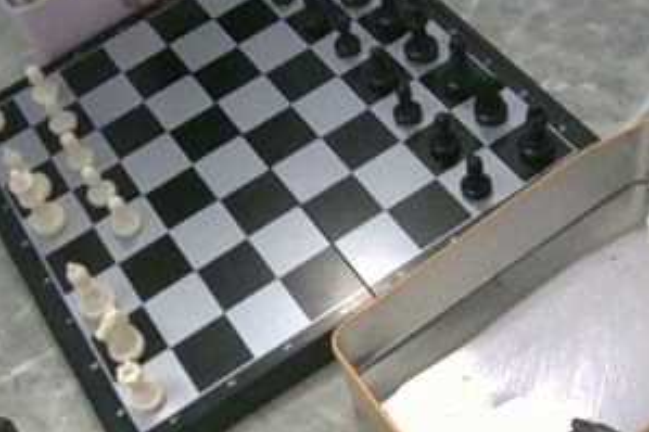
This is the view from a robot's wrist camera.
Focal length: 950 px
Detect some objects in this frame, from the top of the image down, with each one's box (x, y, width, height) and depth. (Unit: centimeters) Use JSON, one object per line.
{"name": "black chess piece", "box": [438, 35, 35, 69], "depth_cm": 50.1}
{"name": "black chess piece", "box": [473, 76, 35, 52], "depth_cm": 48.4}
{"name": "black chess piece", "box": [519, 106, 37, 63], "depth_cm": 47.0}
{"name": "white chess piece", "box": [65, 263, 50, 56], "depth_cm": 47.3}
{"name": "white chess piece", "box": [96, 306, 49, 57], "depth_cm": 45.1}
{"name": "white chess piece", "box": [117, 360, 48, 52], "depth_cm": 44.4}

